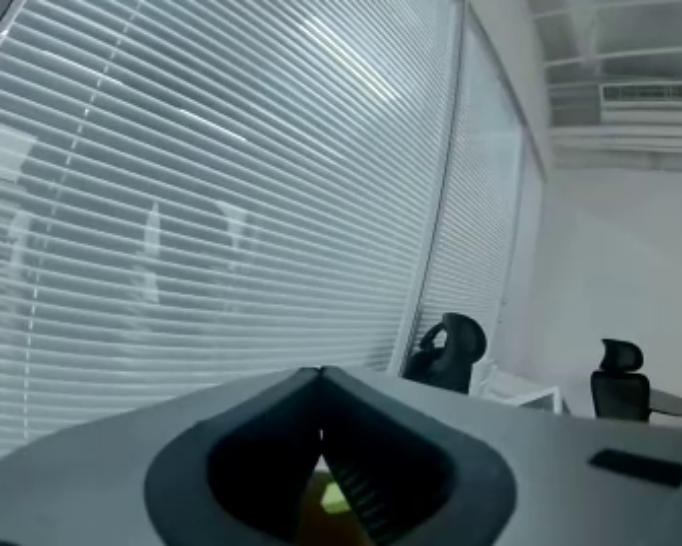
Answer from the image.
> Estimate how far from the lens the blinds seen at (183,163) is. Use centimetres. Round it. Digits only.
41
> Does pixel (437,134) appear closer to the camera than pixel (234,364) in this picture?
no
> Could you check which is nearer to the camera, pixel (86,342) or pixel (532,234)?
pixel (86,342)
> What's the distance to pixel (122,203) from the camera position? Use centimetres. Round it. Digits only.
37
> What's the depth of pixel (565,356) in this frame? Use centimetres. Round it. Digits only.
244
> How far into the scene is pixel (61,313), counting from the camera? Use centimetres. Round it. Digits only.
33
